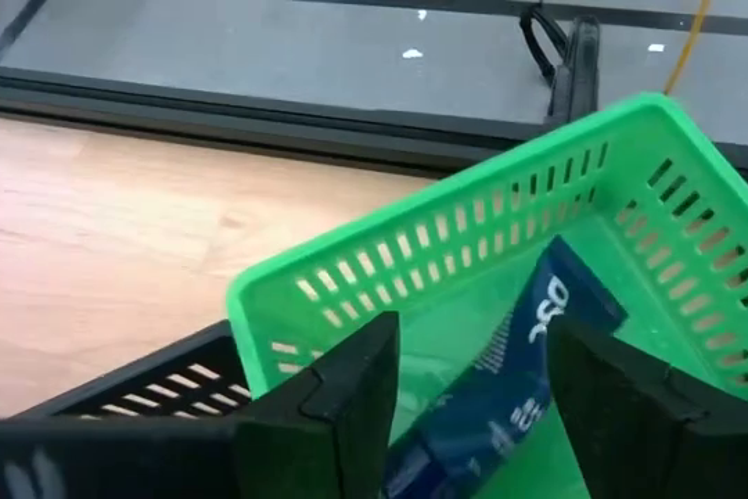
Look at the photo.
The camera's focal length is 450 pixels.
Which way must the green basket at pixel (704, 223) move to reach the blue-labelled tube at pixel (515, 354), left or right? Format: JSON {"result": "left"}
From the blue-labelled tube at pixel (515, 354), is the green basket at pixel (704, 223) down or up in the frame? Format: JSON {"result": "up"}
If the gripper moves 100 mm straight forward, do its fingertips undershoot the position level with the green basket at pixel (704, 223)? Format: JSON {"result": false}
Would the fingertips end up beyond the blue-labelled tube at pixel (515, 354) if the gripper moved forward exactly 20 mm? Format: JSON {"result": false}
